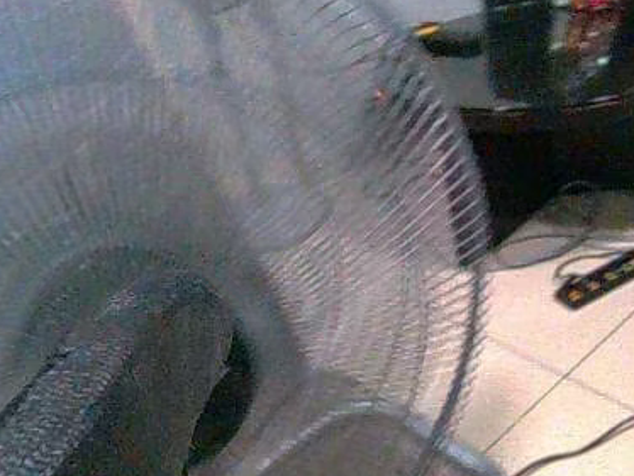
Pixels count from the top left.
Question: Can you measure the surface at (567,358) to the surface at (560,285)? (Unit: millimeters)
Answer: 187

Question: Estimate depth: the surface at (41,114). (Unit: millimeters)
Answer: 242

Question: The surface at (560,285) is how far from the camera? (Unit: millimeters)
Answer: 1246

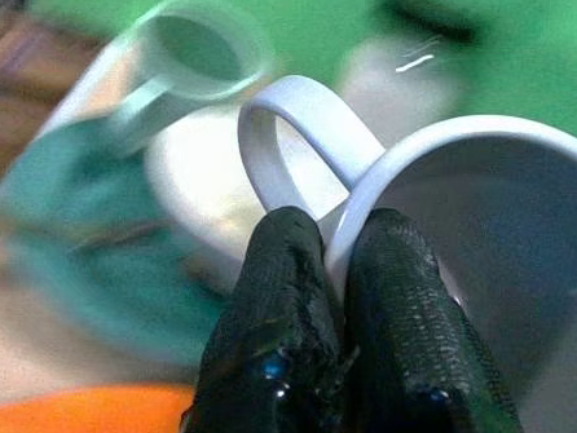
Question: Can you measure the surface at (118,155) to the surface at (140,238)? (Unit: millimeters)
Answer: 57

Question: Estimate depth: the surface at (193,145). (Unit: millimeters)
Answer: 304

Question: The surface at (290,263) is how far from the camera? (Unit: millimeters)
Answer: 70

